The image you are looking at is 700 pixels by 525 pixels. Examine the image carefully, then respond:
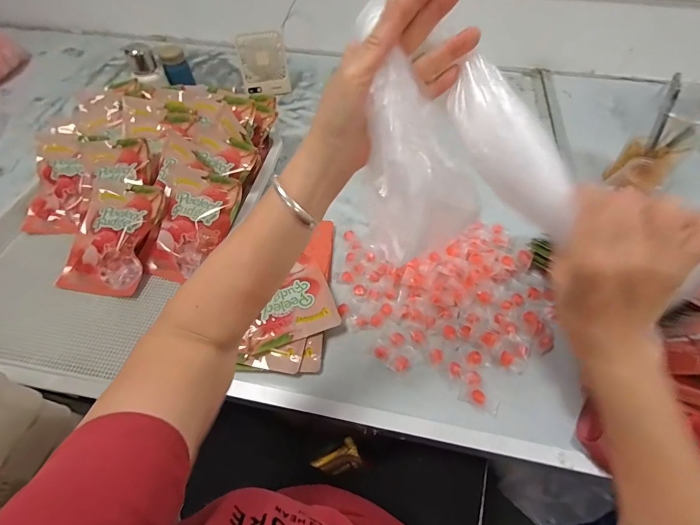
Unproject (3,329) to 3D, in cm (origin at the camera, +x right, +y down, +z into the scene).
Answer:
(-63.3, 12.3, 63.4)

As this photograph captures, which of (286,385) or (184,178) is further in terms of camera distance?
(184,178)

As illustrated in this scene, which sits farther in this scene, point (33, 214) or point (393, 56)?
point (33, 214)

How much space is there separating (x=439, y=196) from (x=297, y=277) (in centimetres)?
39.1

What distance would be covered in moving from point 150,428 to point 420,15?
34.2 centimetres

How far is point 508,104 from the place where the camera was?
26.1cm

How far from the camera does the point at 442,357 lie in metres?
0.559

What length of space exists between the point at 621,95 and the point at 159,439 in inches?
50.77

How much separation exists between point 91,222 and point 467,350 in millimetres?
708

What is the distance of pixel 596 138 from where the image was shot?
2.961ft

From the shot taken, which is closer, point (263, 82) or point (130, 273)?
point (130, 273)

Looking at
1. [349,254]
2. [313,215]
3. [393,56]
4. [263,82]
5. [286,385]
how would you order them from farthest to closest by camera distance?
1. [263,82]
2. [349,254]
3. [286,385]
4. [313,215]
5. [393,56]

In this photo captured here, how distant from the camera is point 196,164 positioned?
684 mm

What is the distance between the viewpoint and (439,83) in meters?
0.288

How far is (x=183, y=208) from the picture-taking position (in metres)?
0.637

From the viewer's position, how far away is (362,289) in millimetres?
632

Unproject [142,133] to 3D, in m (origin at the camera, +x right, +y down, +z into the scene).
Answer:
(-0.420, -0.261, 0.705)

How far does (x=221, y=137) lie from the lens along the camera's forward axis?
2.303 feet

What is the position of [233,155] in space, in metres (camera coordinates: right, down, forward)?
(-0.226, -0.208, 0.672)

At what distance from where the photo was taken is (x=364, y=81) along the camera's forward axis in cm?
24.8

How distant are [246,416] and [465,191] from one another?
68.2 centimetres

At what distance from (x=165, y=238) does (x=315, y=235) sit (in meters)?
0.271

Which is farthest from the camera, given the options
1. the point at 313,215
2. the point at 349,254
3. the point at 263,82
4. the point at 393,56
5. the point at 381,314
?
the point at 263,82
